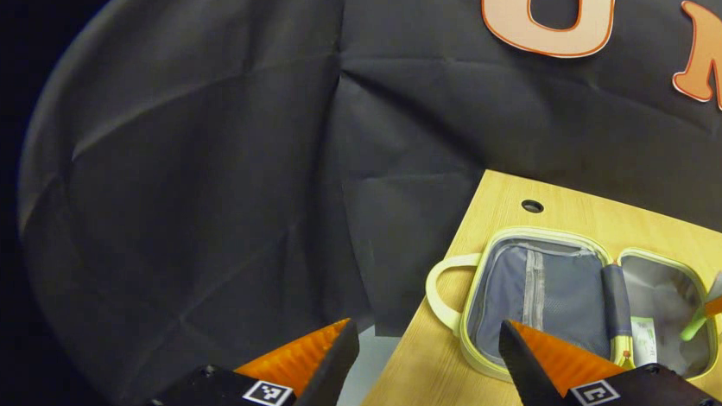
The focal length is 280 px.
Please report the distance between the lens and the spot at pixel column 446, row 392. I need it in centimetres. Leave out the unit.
26.5

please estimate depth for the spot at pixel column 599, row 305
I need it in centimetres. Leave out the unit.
28.4

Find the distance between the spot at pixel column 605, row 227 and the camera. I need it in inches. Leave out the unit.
19.4

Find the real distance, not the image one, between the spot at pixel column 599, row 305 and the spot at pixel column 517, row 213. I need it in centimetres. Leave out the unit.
33.9

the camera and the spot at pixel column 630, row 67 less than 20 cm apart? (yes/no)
No.

